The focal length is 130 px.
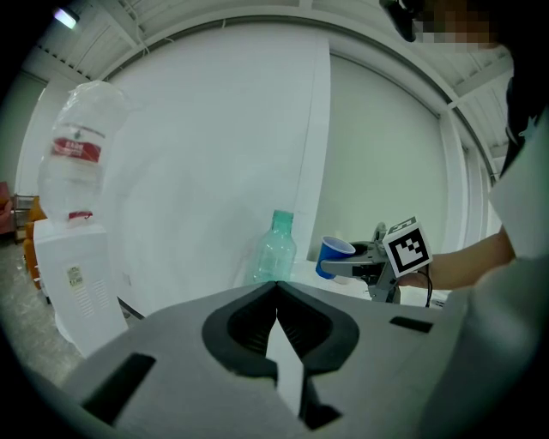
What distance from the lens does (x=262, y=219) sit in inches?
20.35

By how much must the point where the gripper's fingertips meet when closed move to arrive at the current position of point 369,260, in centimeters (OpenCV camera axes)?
(14.5, 1.5, 6.9)

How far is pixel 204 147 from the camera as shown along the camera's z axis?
0.50 m

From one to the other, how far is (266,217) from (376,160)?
2.434ft

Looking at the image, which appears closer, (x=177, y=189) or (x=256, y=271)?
(x=256, y=271)

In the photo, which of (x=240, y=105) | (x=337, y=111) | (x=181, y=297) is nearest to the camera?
(x=240, y=105)

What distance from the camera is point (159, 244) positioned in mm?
525

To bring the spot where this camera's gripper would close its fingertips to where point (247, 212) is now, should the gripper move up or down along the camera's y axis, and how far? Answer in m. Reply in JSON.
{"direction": "up", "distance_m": 0.079}

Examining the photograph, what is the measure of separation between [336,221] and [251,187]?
45.6 centimetres

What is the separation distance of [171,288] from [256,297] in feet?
2.56

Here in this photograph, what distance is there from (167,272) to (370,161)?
4.208ft

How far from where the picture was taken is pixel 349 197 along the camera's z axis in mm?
634

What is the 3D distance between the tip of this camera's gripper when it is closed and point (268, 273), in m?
0.28

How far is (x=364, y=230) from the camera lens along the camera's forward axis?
2.117ft

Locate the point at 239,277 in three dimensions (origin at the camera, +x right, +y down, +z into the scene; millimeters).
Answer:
(-110, 184, 375)

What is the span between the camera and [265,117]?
0.50m

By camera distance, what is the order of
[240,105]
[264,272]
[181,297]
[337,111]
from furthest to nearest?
[337,111], [181,297], [240,105], [264,272]

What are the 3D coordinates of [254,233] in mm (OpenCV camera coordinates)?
(-85, 62, 520)

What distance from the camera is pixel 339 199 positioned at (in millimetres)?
633

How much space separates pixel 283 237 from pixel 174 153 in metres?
0.65

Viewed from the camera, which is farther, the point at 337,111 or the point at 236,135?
the point at 337,111

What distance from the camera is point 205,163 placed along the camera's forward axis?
50.6 cm

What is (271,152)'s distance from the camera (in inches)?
19.83

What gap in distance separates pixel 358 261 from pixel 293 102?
0.70m

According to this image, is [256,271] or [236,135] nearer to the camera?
[256,271]

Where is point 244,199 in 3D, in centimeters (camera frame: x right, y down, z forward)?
(-12.6, -7.8, 51.4)

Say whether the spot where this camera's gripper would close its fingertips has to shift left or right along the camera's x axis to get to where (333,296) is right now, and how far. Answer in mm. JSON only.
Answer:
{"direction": "right", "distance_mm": 32}
